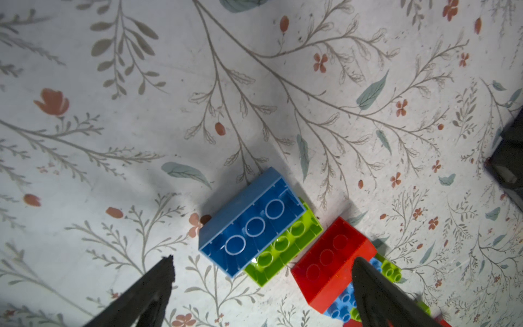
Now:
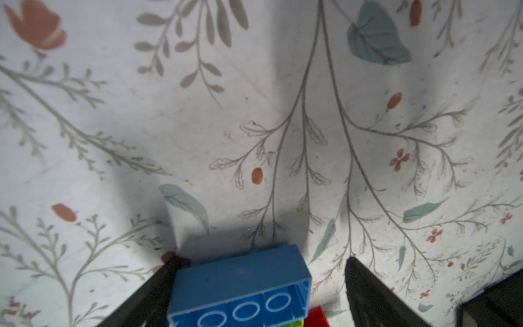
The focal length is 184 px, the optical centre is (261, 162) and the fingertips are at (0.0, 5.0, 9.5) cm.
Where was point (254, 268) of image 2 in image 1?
[247, 193]
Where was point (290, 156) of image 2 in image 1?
[234, 102]
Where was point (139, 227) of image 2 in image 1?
[163, 203]
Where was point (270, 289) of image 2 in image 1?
[257, 198]
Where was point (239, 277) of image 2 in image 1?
[238, 204]
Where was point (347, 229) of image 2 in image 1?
[316, 137]
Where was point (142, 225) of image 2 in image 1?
[164, 201]
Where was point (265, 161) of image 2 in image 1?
[219, 115]
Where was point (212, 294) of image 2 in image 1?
[222, 222]
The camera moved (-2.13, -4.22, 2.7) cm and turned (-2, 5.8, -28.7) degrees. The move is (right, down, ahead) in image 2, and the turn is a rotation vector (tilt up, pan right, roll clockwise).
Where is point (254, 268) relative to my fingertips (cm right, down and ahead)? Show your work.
Same point in image 1: (247, 193)
Lens distortion: small
Corrected for the turn = (247, 193) rotated by (2, -5.8, 28.7) degrees = (217, 172)
Disparity in y = 172 − 268 = -96 px
Pixels from centre = 172 − 162 = 10 px
Depth = (focal length × move down − pixels from centre × move ahead) / disparity = (184 × (-4.22) − 10 × 2.7) / (-96) = (-776.48 − 27) / (-96) = -803.48 / (-96) = 8.4 cm
Right of the camera ≈ -0.3 cm
Down from the camera ≈ 4.5 cm
Offset = (right, down, depth) − fingertips = (-0.3, 4.5, 8.4) − (0.0, 5.0, 9.5) = (-0.3, -0.5, -1.1) cm
Between the fingers? maybe
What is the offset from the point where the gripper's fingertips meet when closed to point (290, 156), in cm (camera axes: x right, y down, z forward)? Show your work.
Same point in image 1: (234, 102)
Lens distortion: small
Corrected for the turn = (234, 102) rotated by (2, -5.8, 28.7) degrees = (250, 84)
Disparity in y = 84 − 156 = -72 px
Pixels from centre = 84 − 162 = -78 px
Depth = (focal length × move down − pixels from centre × move ahead) / disparity = (184 × (-4.22) − (-78) × 2.7) / (-72) = (-776.48 − (-210.6)) / (-72) = -565.88 / (-72) = 7.9 cm
Right of the camera = (x − centre x) × depth / focal length = (290 − 261) × 7.9 / 184 = 1.2 cm
Down from the camera = (y − centre y) × depth / focal length = (156 − 162) × 7.9 / 184 = -0.3 cm
Offset = (right, down, depth) − fingertips = (1.2, -0.3, 7.9) − (0.0, 5.0, 9.5) = (1.2, -5.3, -1.6) cm
Between the fingers? no
